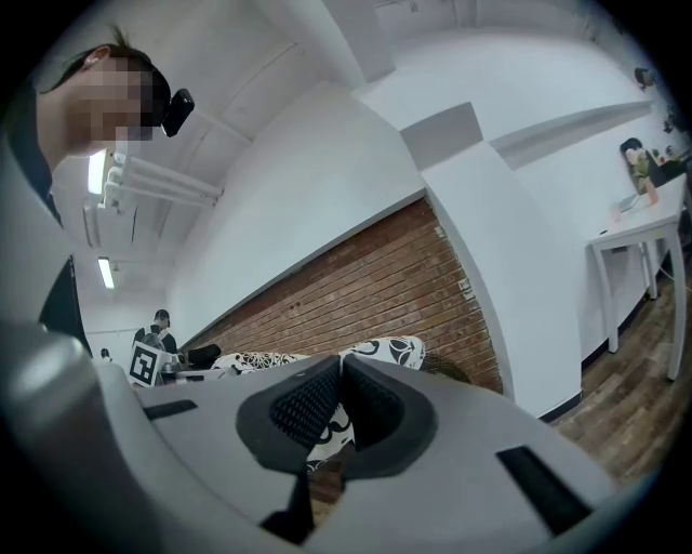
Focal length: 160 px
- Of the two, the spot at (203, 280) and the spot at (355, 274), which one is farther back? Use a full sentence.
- Ranking the spot at (203, 280) and the spot at (355, 274) by depth, the farther comes out as the spot at (203, 280).
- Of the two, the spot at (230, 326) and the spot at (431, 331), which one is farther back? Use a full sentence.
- Ranking the spot at (230, 326) and the spot at (431, 331) by depth, the farther comes out as the spot at (230, 326).
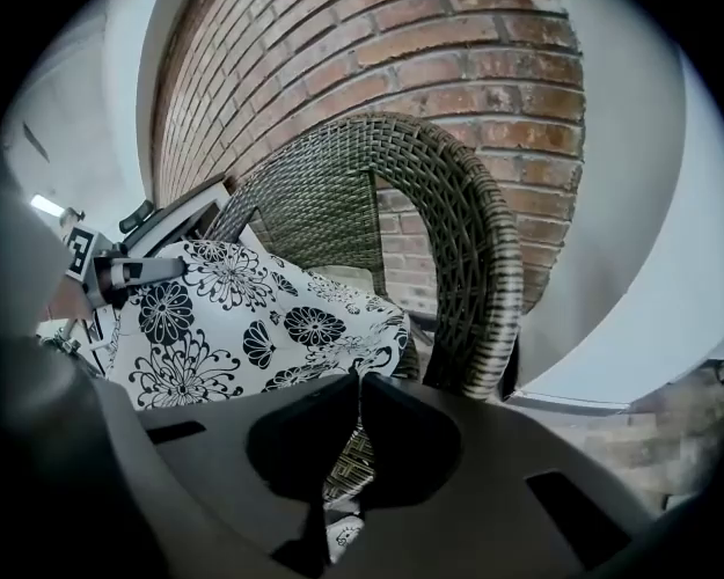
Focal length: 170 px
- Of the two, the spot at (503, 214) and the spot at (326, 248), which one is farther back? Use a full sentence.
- Ranking the spot at (503, 214) and the spot at (326, 248) by depth, the farther comes out as the spot at (326, 248).
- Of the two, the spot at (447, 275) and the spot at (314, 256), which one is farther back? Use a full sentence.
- Ranking the spot at (447, 275) and the spot at (314, 256) by depth, the farther comes out as the spot at (314, 256).
